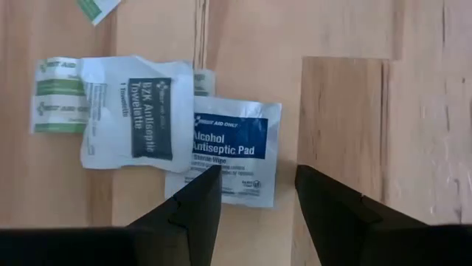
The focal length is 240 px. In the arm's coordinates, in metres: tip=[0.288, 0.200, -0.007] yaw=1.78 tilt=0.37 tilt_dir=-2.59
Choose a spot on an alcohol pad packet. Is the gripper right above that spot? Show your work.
Alcohol pad packet: pixel (235, 148)
Where the gripper would land: (263, 173)
Offset right in the image ≈ -0.012 m
Offset up in the image ≈ 0.012 m
Image right, in the arm's axes = (cos(yaw), sin(yaw)) = (cos(1.78), sin(1.78)) = (-0.208, 0.978)
Image up, in the arm's axes = (-sin(yaw), cos(yaw)) = (-0.978, -0.208)
Move = offset right × image right + offset up × image up = -0.012 × (-0.208, 0.978) + 0.012 × (-0.978, -0.208) = (-0.009, -0.014) m
Target = tip + move = (0.288, 0.200) + (-0.009, -0.014) = (0.279, 0.186) m
Distance to move = √((-0.009)² + (-0.014)²) = 0.017 m
Lined up (within 0.02 m)? 0.017 < 0.02, so yes
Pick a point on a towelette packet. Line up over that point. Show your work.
Towelette packet: pixel (136, 114)
Where the gripper would land: (263, 173)
Offset right in the image ≈ -0.055 m
Offset up in the image ≈ 0.026 m
Image right, in the arm's axes = (cos(yaw), sin(yaw)) = (cos(1.78), sin(1.78)) = (-0.208, 0.978)
Image up, in the arm's axes = (-sin(yaw), cos(yaw)) = (-0.978, -0.208)
Move = offset right × image right + offset up × image up = -0.055 × (-0.208, 0.978) + 0.026 × (-0.978, -0.208) = (-0.014, -0.059) m
Target = tip + move = (0.288, 0.200) + (-0.014, -0.059) = (0.274, 0.141) m
Distance to move = √((-0.014)² + (-0.059)²) = 0.061 m
Lined up before moving (within 0.02 m)? 0.061 ≥ 0.02, so no
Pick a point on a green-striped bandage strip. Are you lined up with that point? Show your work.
Green-striped bandage strip: pixel (60, 96)
Where the gripper would land: (263, 173)
Offset right in the image ≈ -0.093 m
Offset up in the image ≈ 0.035 m
Image right, in the arm's axes = (cos(yaw), sin(yaw)) = (cos(1.78), sin(1.78)) = (-0.208, 0.978)
Image up, in the arm's axes = (-sin(yaw), cos(yaw)) = (-0.978, -0.208)
Move = offset right × image right + offset up × image up = -0.093 × (-0.208, 0.978) + 0.035 × (-0.978, -0.208) = (-0.015, -0.098) m
Target = tip + move = (0.288, 0.200) + (-0.015, -0.098) = (0.273, 0.102) m
Distance to move = √((-0.015)² + (-0.098)²) = 0.099 m
Lined up (within 0.02 m)? 0.099 ≥ 0.02, so no
